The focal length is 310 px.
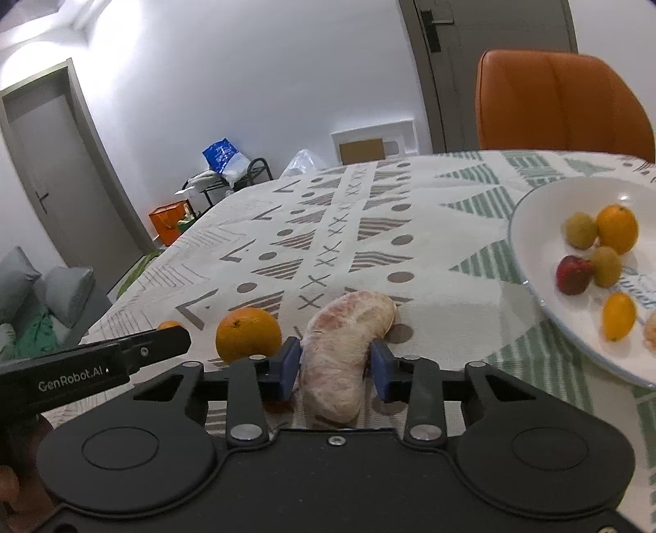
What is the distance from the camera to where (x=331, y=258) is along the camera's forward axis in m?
0.25

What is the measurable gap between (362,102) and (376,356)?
159.2 centimetres

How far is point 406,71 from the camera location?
1.25 meters

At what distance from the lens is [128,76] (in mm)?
1526

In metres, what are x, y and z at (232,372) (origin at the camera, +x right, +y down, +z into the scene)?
(-0.031, 0.030, 0.083)

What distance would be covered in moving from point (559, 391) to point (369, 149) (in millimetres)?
1581

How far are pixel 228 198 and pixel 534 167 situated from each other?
0.47 metres

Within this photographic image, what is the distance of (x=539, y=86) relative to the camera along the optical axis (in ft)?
1.48

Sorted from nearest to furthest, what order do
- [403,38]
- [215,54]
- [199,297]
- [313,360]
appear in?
[313,360], [199,297], [403,38], [215,54]

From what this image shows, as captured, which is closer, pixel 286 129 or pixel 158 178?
pixel 286 129

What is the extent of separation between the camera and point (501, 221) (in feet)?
0.75

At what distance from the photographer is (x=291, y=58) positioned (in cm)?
133.4

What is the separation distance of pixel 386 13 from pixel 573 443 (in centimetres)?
164.5

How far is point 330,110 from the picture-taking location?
1.49 metres

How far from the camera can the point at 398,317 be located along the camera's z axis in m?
0.18

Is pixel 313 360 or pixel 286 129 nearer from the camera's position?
pixel 313 360

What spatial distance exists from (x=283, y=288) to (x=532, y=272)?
0.17 m

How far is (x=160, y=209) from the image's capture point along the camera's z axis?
219.0cm

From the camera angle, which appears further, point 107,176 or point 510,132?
point 107,176

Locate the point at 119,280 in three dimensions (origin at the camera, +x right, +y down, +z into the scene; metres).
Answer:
(-1.880, 0.085, 2.156)

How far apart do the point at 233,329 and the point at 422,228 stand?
0.17 meters

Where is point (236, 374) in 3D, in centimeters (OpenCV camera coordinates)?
(-2.9, 3.0, 8.1)

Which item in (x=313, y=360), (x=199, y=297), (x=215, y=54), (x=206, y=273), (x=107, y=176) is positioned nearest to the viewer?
(x=313, y=360)
